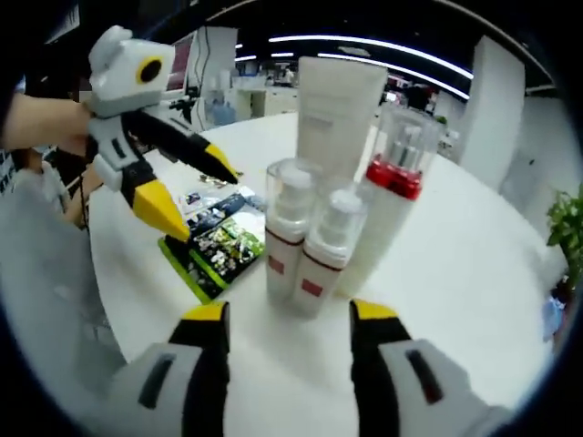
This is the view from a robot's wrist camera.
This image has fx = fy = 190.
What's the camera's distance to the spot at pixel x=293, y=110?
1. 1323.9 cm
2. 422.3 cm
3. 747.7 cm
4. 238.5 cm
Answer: 4
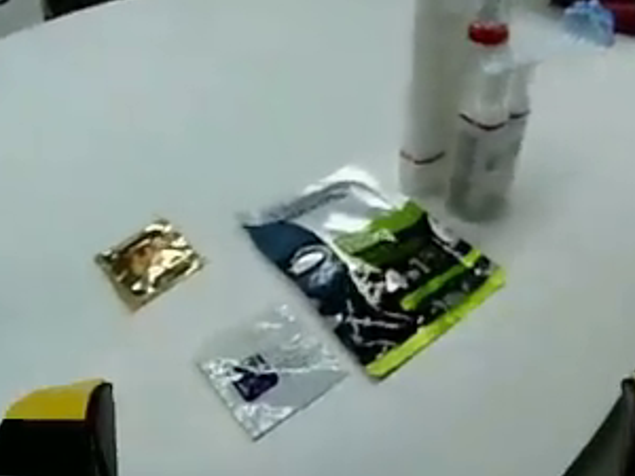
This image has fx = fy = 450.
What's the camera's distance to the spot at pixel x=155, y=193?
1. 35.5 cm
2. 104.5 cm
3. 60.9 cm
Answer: 1
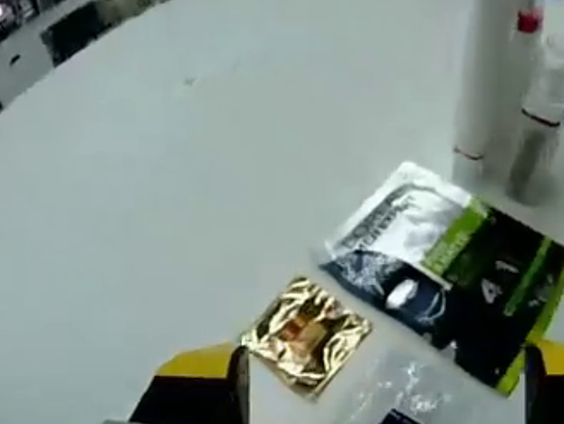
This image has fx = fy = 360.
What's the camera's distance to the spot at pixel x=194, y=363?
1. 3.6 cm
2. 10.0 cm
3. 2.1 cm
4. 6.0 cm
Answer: 2
